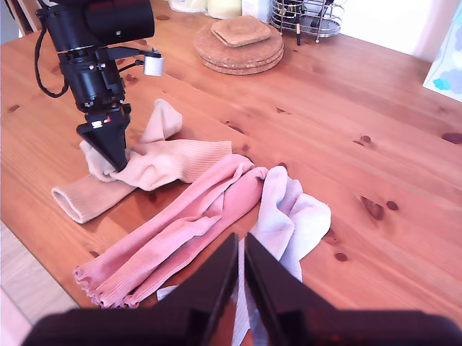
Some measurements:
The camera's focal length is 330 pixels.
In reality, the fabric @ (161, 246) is 6.4 centimetres wide.
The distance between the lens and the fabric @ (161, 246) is 35.3 centimetres.
